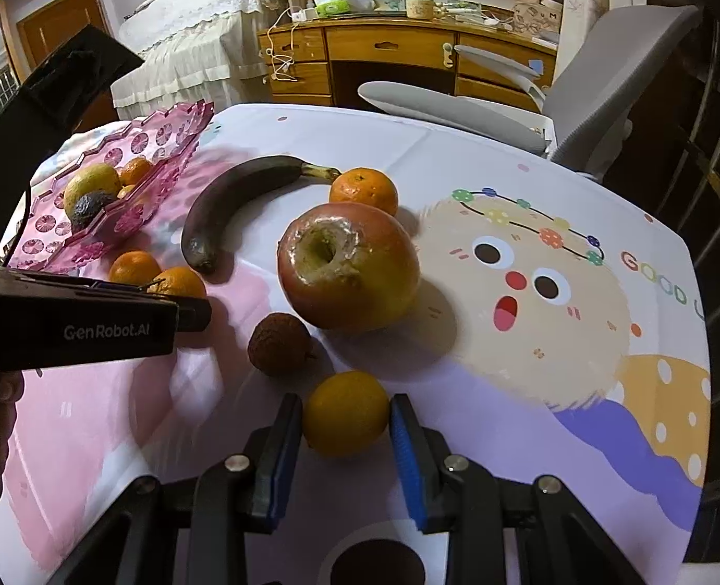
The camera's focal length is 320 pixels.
In this picture, how far from the camera is the wooden desk at (396,48), in millimetres? Format: JSON -> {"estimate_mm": 862}
At which pixel can you see a small yellow-orange kumquat, and how far away, in millimetres? Format: JSON -> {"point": [347, 411], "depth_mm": 110}
Who's farther from the camera here, the lychee or the spot at pixel (353,107)? Format: JSON -> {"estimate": "spot at pixel (353,107)"}
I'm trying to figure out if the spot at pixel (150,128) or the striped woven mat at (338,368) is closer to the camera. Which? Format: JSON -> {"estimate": null}
How much distance separates the camera from the spot at pixel (352,477), in millimetres? Format: JSON -> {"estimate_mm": 124}
Measure the spot at pixel (225,136) to the spot at pixel (358,215), straight line. Report lengths in millimetres. Format: JSON -> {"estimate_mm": 327}
Pick the farther one: the spot at pixel (388,490) or the cartoon-print cloth at (526,283). Format: JSON -> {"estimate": "cartoon-print cloth at (526,283)"}
